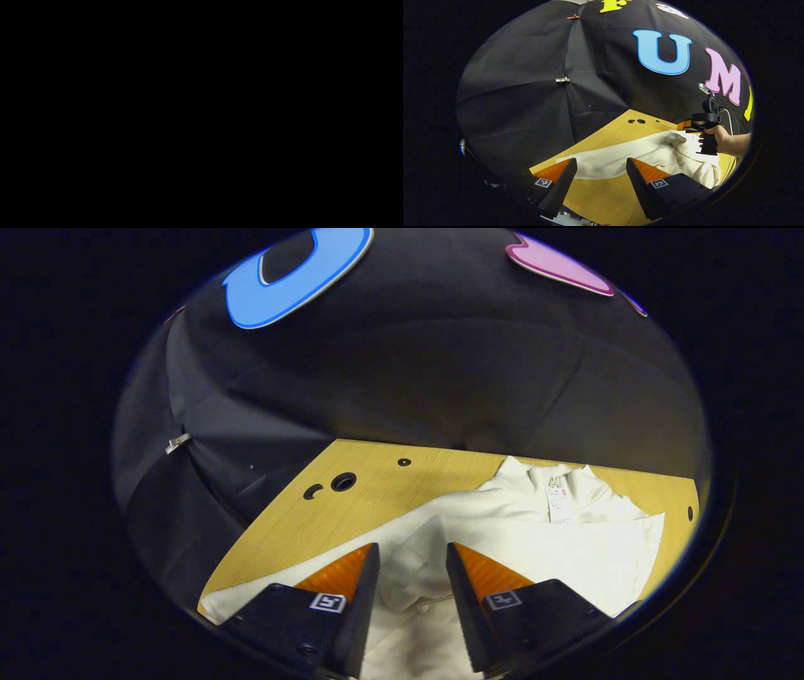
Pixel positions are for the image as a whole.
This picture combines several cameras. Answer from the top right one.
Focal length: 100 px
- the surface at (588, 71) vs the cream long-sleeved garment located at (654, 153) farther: surface at (588, 71)
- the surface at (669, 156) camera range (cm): 30.3
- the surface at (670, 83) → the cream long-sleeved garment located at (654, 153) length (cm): 41.3
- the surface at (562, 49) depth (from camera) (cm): 49.5
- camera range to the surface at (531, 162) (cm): 53.6
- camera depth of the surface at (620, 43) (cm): 44.6
